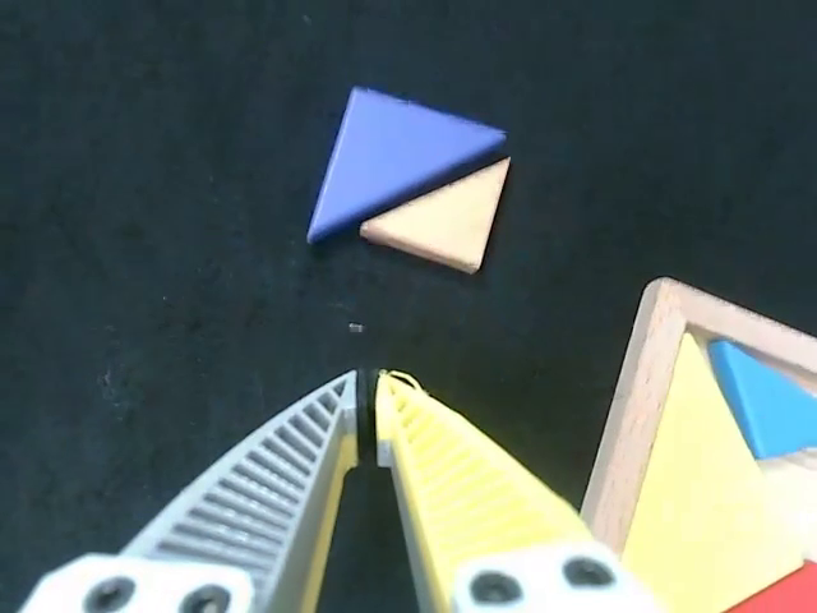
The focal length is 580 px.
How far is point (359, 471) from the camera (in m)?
0.157
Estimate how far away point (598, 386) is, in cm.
17.0
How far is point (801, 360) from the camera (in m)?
0.173
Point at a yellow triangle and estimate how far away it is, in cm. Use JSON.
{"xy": [443, 226], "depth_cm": 16.8}
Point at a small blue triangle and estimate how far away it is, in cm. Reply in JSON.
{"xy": [772, 409], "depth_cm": 16.7}
